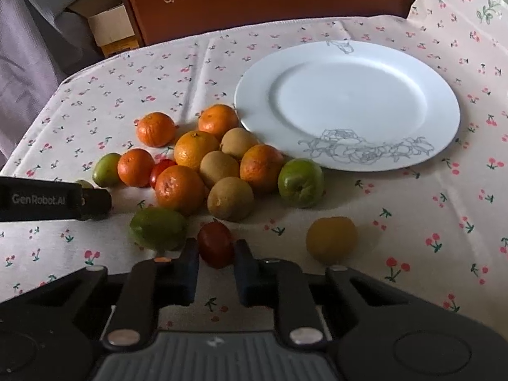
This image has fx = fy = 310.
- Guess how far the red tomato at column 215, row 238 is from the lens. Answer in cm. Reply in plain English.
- In this image, the depth of the red tomato at column 215, row 238 is roughly 16 cm.
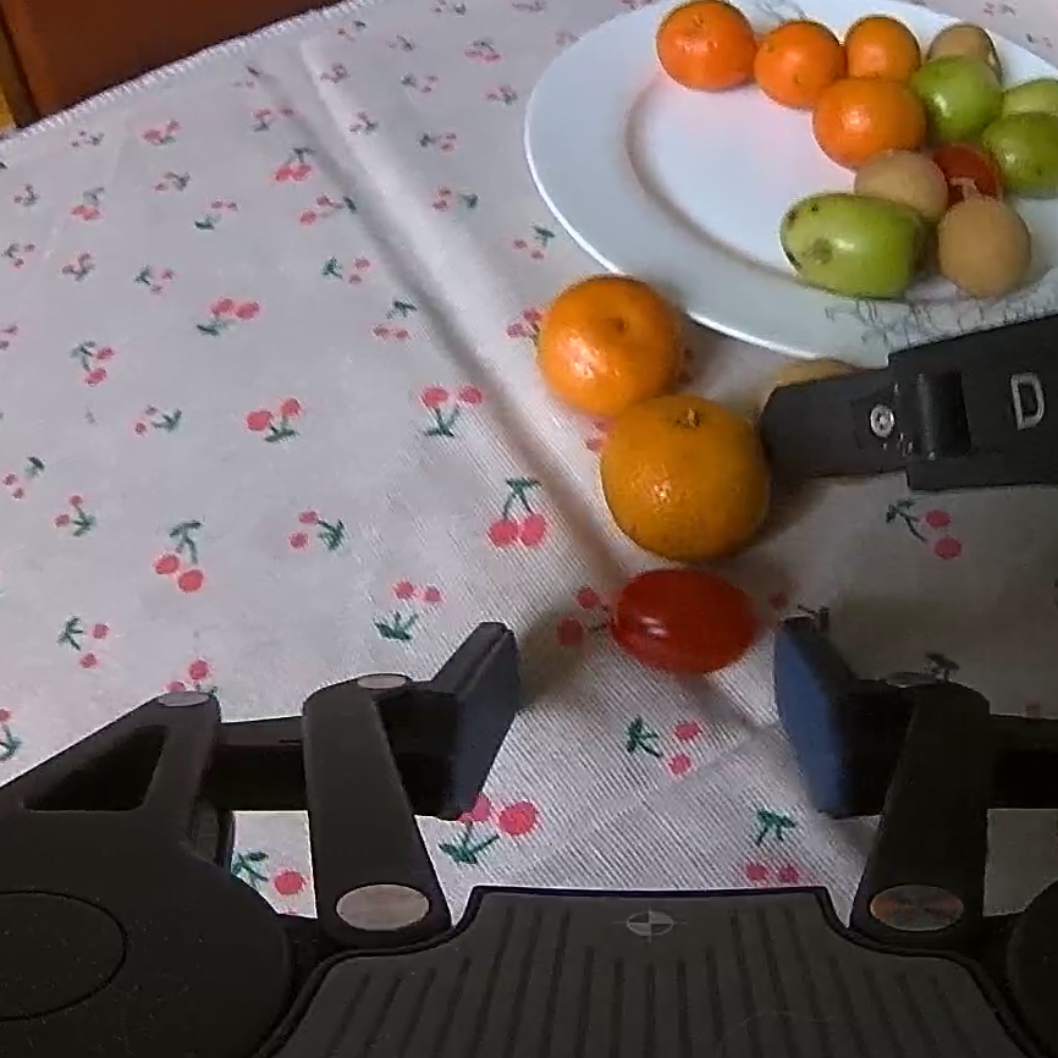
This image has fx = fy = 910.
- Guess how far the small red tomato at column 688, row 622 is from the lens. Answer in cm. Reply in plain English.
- In this image, the depth of the small red tomato at column 688, row 622 is roughly 16 cm.
